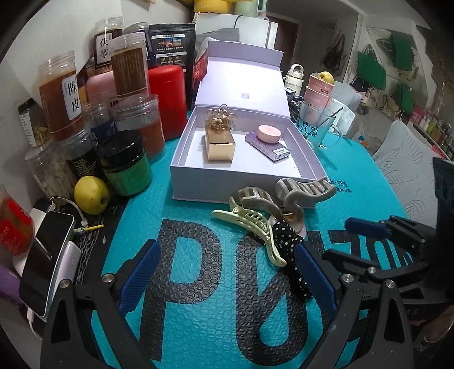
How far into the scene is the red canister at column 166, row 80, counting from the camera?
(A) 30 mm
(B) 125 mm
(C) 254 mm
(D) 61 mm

(C) 254 mm

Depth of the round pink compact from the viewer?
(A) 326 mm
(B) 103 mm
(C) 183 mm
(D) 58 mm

(A) 326 mm

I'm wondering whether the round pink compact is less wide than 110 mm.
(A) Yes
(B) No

(A) Yes

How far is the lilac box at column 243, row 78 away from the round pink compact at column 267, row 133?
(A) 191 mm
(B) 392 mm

(A) 191 mm

